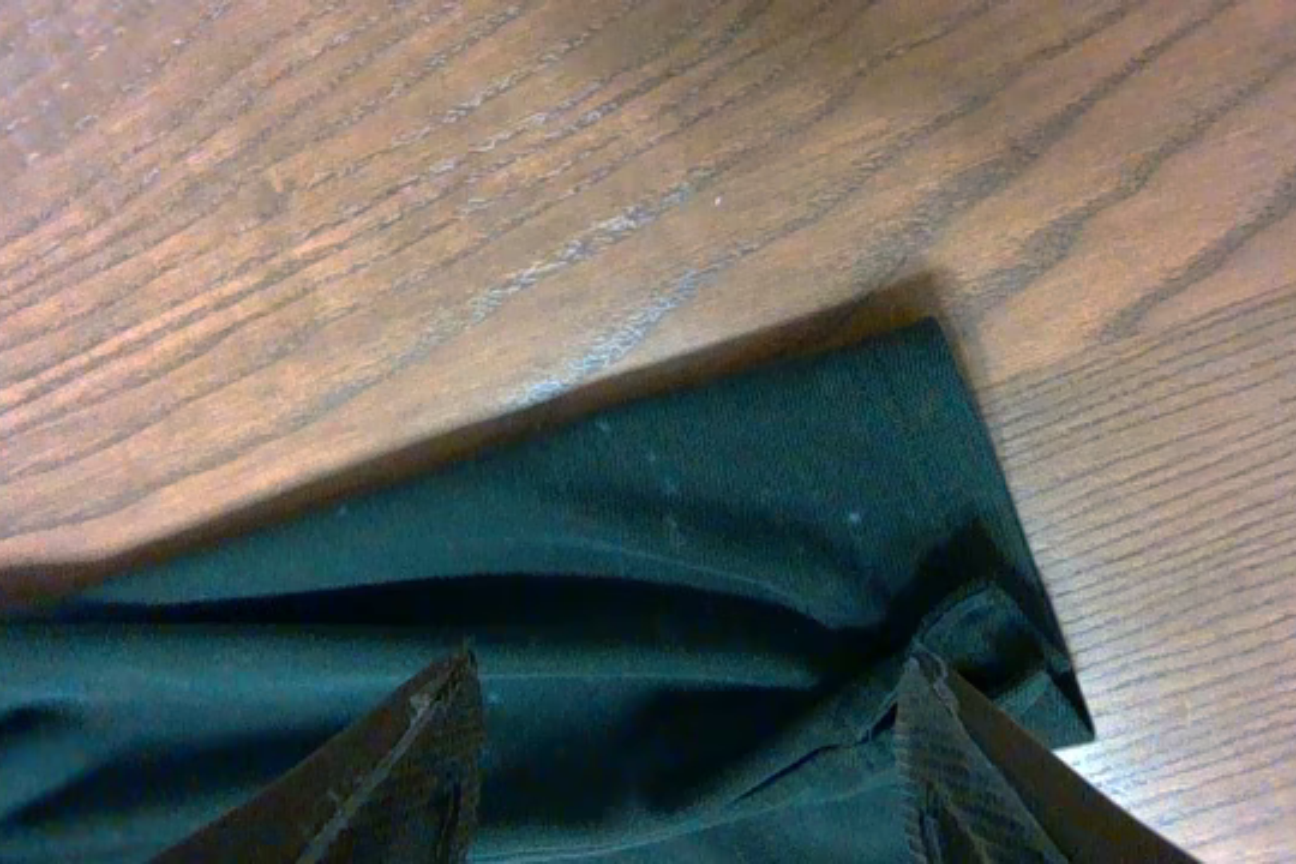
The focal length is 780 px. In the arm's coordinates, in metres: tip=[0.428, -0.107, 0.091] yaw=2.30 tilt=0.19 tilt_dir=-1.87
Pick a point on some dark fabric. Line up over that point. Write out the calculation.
Dark fabric: pixel (690, 562)
Going straight down, the gripper lands at: (733, 470)
Error right in the picture ≈ -0.010 m
Error up in the picture ≈ -0.025 m
Picture right, in the arm's axes = (cos(yaw), sin(yaw)) = (cos(2.30), sin(2.30)) = (-0.666, 0.746)
Picture up, in the arm's axes = (-sin(yaw), cos(yaw)) = (-0.746, -0.666)
Move = error right * picture right + error up * picture up = -0.010 * (-0.666, 0.746) + (-0.025) * (-0.746, -0.666) = (0.025, 0.009) m
New position = tip + move = (0.428, -0.107) + (0.025, 0.009) = (0.453, -0.098) m
Distance to move = sqrt(0.025^2 + 0.009^2) = 0.027 m
Already lined up (within 0.02 m)? 0.027 >= 0.02, so no
